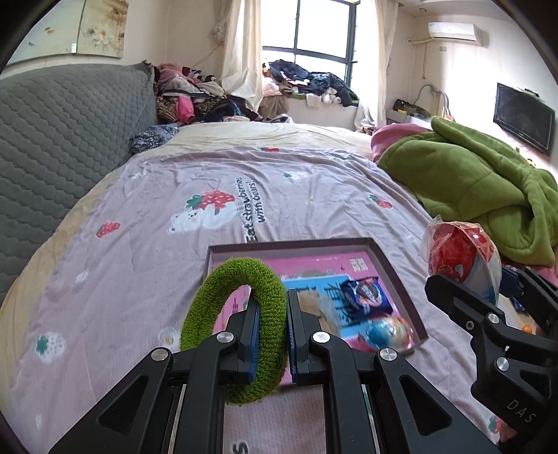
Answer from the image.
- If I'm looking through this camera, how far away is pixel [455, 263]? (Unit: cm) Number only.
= 8.7
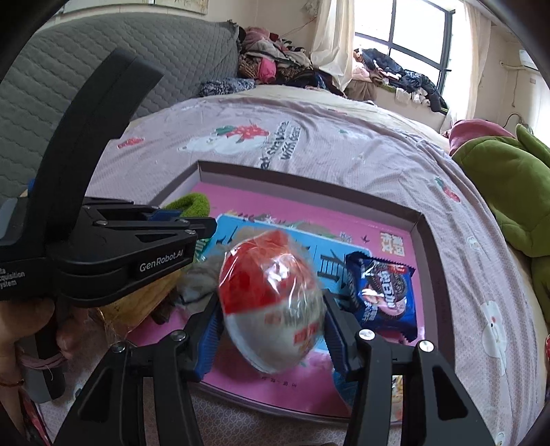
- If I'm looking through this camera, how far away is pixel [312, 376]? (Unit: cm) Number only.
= 12.2
